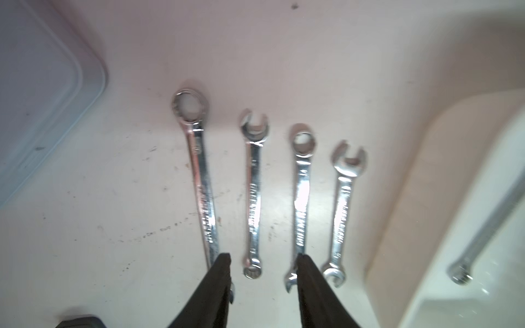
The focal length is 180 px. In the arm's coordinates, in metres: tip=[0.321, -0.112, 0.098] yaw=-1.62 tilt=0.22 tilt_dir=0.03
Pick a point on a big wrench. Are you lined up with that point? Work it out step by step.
Big wrench: at (303, 154)
Spot straight below the gripper: (264, 191)
Gap right in the picture ≈ 0.037 m
Gap up in the picture ≈ 0.036 m
Picture right, in the arm's axes = (cos(yaw), sin(yaw)) = (cos(-1.62), sin(-1.62)) = (-0.049, -0.999)
Picture up, in the arm's axes = (-sin(yaw), cos(yaw)) = (0.999, -0.049)
Move = gap right · picture right + gap up · picture up = 0.037 · (-0.049, -0.999) + 0.036 · (0.999, -0.049) = (0.034, -0.039) m
Target = tip + move = (0.321, -0.112) + (0.034, -0.039) = (0.355, -0.151) m
Length of the move = √(0.034² + (-0.039)²) = 0.052 m
Lined up (within 0.02 m)? 0.052 ≥ 0.02, so no
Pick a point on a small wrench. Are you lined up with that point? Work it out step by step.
Small wrench: at (349, 166)
Spot straight below the gripper: (264, 191)
Gap right in the picture ≈ 0.081 m
Gap up in the picture ≈ 0.025 m
Picture right, in the arm's axes = (cos(yaw), sin(yaw)) = (cos(-1.62), sin(-1.62)) = (-0.049, -0.999)
Picture up, in the arm's axes = (-sin(yaw), cos(yaw)) = (0.999, -0.049)
Move = gap right · picture right + gap up · picture up = 0.081 · (-0.049, -0.999) + 0.025 · (0.999, -0.049) = (0.021, -0.082) m
Target = tip + move = (0.321, -0.112) + (0.021, -0.082) = (0.342, -0.194) m
Length of the move = √(0.021² + (-0.082)²) = 0.085 m
Lined up (within 0.02 m)? 0.085 ≥ 0.02, so no
